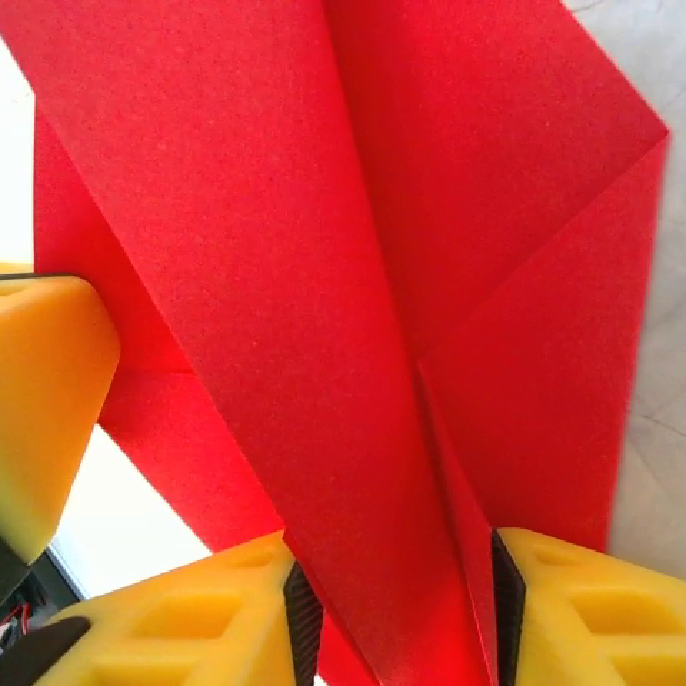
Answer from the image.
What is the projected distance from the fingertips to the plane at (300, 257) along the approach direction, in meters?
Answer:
0.009 m ahead.
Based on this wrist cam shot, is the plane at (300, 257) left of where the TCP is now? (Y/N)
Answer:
Y
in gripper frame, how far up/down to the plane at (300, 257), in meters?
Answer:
Move the gripper 0.048 m up.
